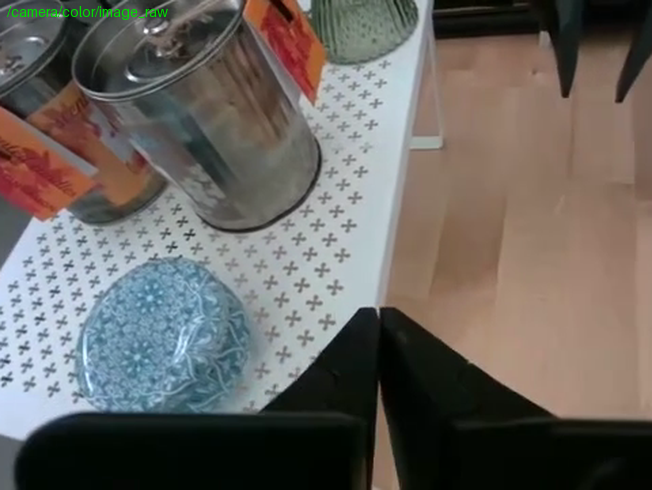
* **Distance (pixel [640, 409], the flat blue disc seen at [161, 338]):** 28.8 cm
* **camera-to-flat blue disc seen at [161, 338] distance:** 16.0 cm
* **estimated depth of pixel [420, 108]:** 45.4 cm
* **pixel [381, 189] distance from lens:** 21.6 cm
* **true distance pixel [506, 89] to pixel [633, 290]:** 23.2 cm
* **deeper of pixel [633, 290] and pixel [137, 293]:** Pixel [633, 290]
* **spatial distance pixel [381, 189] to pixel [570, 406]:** 19.7 cm
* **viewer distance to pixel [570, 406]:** 28.0 cm
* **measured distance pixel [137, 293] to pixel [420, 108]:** 36.6 cm
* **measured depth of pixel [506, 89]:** 43.6 cm
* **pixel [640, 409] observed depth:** 26.8 cm
